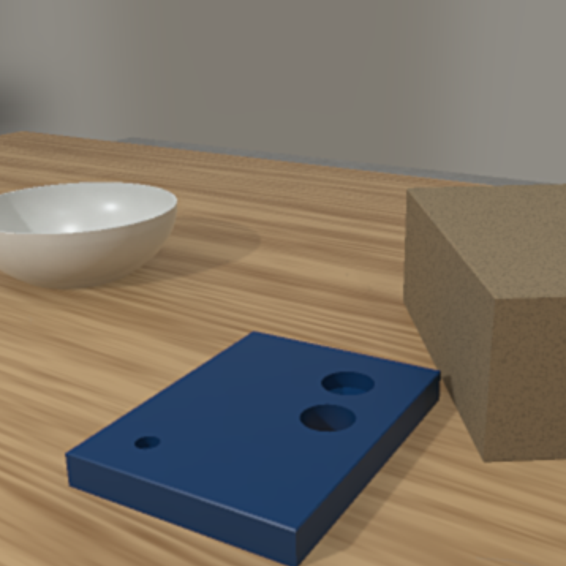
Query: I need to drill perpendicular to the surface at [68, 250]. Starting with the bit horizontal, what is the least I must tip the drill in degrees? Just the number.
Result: 14
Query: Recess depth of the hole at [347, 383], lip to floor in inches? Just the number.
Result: 0.3
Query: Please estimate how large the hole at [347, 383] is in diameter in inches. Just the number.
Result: 0.8
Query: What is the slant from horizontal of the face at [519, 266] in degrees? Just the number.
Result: 0
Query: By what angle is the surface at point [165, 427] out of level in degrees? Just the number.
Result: 0
